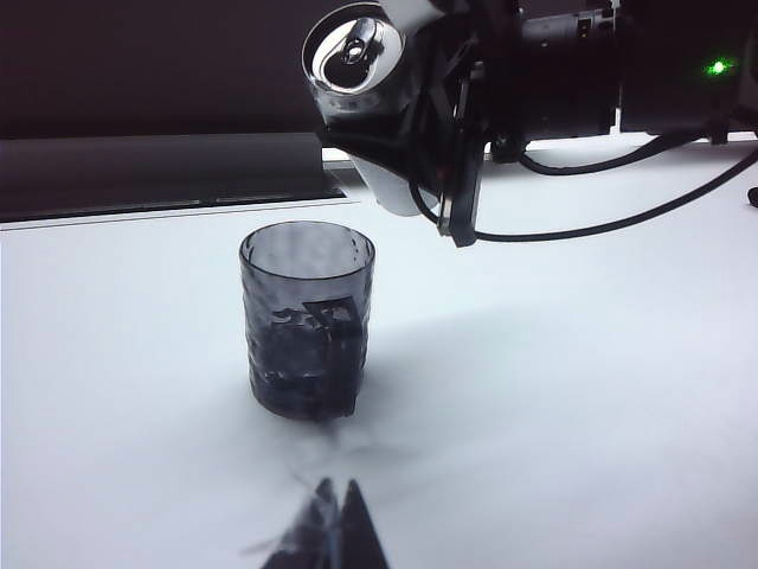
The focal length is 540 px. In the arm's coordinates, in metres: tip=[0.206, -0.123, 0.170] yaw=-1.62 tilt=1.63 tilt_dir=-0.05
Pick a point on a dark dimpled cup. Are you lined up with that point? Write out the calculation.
Dark dimpled cup: at (314, 378)
Going straight down, the gripper lands: below the image
Offset right in the image ≈ -0.032 m
Offset up in the image ≈ 0.185 m
Image right, in the arm's axes = (cos(yaw), sin(yaw)) = (cos(-1.62), sin(-1.62)) = (-0.049, -0.999)
Image up, in the arm's axes = (-sin(yaw), cos(yaw)) = (0.999, -0.049)
Move = offset right * image right + offset up * image up = -0.032 * (-0.049, -0.999) + 0.185 * (0.999, -0.049) = (0.186, 0.023) m
New position = tip + move = (0.206, -0.123) + (0.186, 0.023) = (0.392, -0.100) m
Length of the move = sqrt(0.186^2 + 0.023^2) = 0.187 m
Lined up (within 0.02 m)? 0.187 >= 0.02, so no
